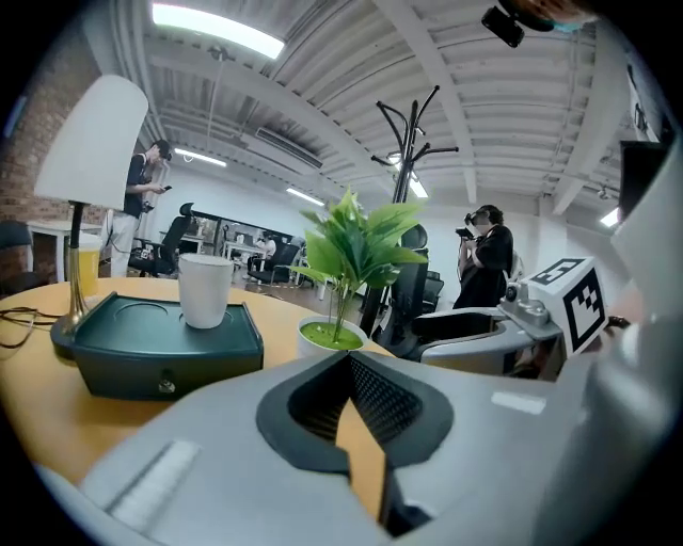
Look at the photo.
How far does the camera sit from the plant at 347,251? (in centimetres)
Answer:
About 18.2 cm.
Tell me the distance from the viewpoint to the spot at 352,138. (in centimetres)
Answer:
Roughly 228.1 cm.
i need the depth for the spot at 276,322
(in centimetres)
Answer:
That's 40.2 cm.
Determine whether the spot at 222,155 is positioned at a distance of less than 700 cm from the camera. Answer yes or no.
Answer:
Yes.
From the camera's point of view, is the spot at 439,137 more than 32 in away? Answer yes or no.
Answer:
Yes.
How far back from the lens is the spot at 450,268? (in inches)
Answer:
Its depth is about 119.4 in.
